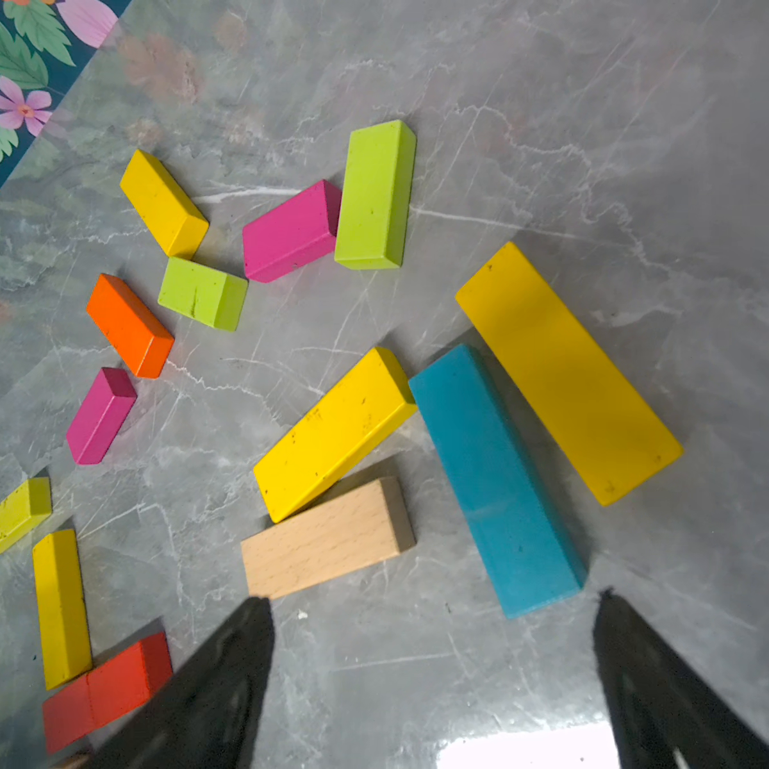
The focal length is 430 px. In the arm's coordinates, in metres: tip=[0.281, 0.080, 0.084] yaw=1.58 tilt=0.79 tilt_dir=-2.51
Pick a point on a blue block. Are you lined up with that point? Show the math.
Blue block: pixel (494, 480)
Spot straight below the gripper: (508, 561)
Gap right in the picture ~ -0.005 m
Gap up in the picture ~ 0.025 m
Picture right, in the arm's axes = (cos(yaw), sin(yaw)) = (cos(1.58), sin(1.58)) = (-0.009, 1.000)
Picture up, in the arm's axes = (-sin(yaw), cos(yaw)) = (-1.000, -0.009)
Move = gap right * picture right + gap up * picture up = -0.005 * (-0.009, 1.000) + 0.025 * (-1.000, -0.009) = (-0.025, -0.005) m
Target = tip + move = (0.281, 0.080) + (-0.025, -0.005) = (0.256, 0.075) m
Length of the move = sqrt((-0.025)**2 + (-0.005)**2) = 0.025 m
Lined up (within 0.02 m)? 0.025 >= 0.02, so no
